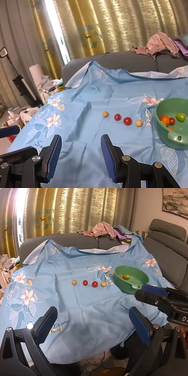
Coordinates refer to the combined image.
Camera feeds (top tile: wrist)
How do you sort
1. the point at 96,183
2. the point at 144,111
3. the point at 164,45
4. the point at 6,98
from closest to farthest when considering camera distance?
the point at 96,183 < the point at 144,111 < the point at 164,45 < the point at 6,98

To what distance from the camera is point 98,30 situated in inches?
43.85

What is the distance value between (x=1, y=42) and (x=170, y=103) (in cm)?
225.5

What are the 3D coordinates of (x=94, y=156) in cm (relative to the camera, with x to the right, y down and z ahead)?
(0.5, 16.9, 27.1)

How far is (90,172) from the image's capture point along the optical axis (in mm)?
242

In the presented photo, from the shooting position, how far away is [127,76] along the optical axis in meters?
0.738

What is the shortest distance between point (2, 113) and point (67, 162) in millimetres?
2430

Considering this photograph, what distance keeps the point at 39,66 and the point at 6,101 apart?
56.03 inches

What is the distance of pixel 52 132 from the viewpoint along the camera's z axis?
434 mm

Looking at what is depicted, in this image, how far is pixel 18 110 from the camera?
68.39 inches

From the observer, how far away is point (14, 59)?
1.384m

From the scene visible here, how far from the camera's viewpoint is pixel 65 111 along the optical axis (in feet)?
1.866

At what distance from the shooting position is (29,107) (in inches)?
62.06

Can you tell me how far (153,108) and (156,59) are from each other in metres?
0.465

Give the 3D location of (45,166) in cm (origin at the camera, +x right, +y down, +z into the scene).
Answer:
(-3.2, 5.0, 6.0)

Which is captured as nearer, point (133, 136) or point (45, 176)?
point (45, 176)

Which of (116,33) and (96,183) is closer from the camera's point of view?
(96,183)
